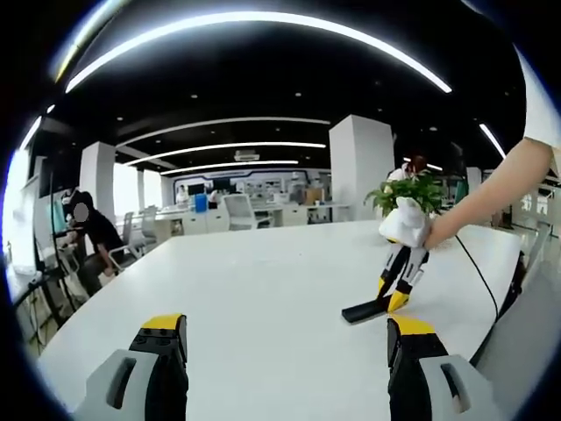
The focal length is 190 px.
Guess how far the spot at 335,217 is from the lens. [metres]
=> 3.765 m or so.
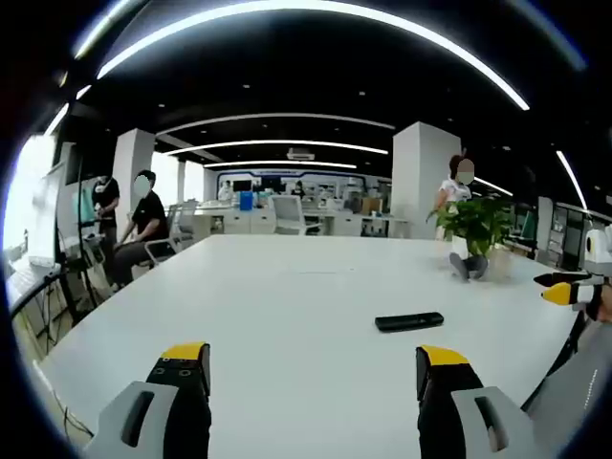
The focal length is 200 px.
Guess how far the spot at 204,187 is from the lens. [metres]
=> 4.688 m or so.
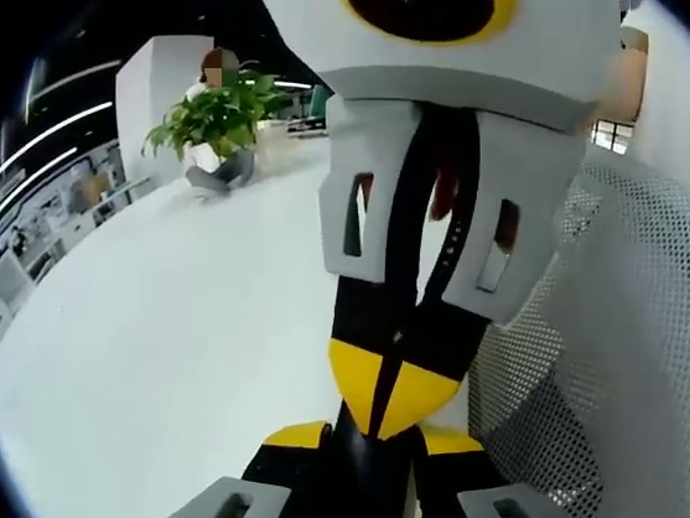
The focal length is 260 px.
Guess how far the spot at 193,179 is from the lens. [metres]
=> 0.467 m or so.
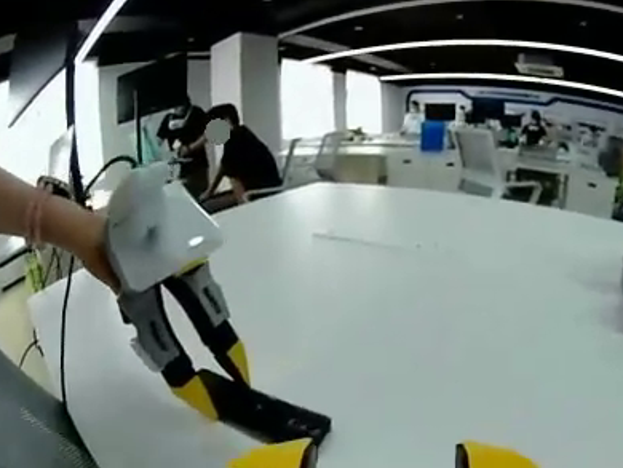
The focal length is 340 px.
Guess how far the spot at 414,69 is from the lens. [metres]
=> 5.134 m or so.
